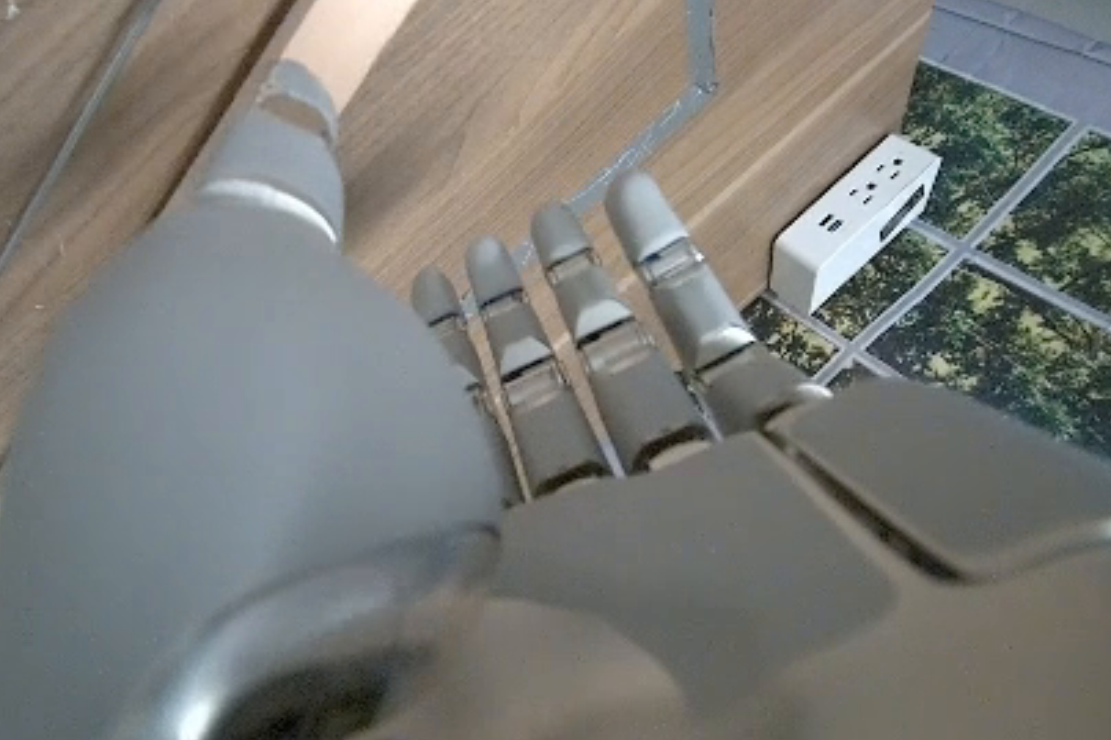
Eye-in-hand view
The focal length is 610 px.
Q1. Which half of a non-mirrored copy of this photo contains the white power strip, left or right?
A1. Right

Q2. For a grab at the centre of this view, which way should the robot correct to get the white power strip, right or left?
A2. Right

